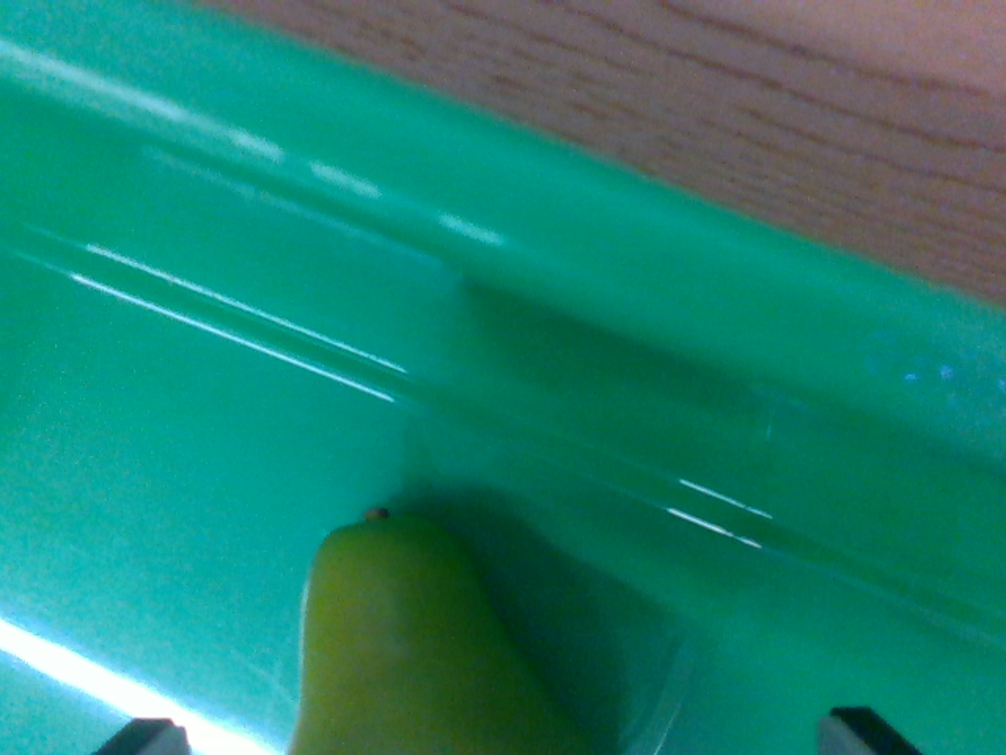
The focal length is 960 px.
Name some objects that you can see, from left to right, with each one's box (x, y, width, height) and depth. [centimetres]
1. green plastic tray: [0, 0, 1006, 755]; 20.3 cm
2. green pear: [289, 514, 299, 241]; 16.9 cm

